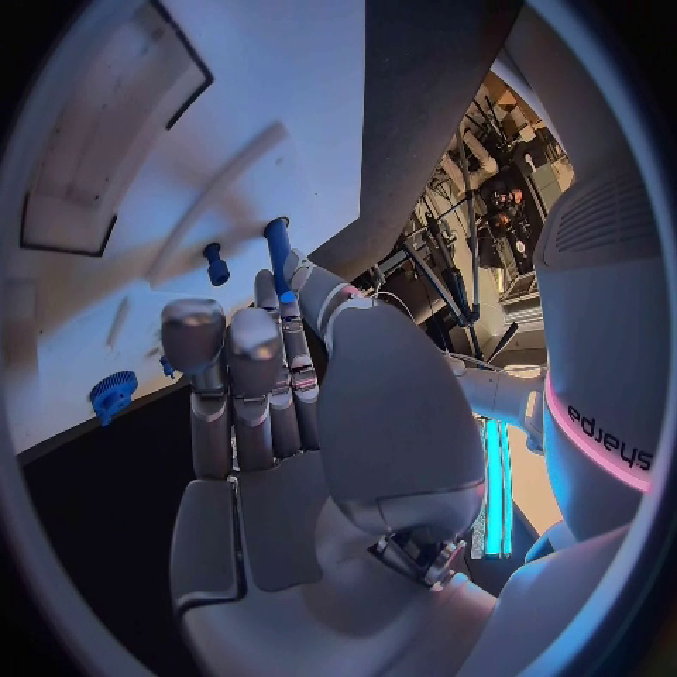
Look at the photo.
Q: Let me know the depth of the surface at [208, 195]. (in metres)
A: Approx. 0.074 metres.
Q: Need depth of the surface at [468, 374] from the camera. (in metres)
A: Approx. 0.389 metres.
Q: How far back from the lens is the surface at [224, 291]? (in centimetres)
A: Approx. 16.5 centimetres.
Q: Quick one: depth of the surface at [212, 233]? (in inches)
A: Approx. 3.7 inches.
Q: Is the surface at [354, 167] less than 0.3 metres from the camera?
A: Yes.
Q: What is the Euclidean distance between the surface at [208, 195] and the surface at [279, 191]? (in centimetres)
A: Approx. 4.7 centimetres.
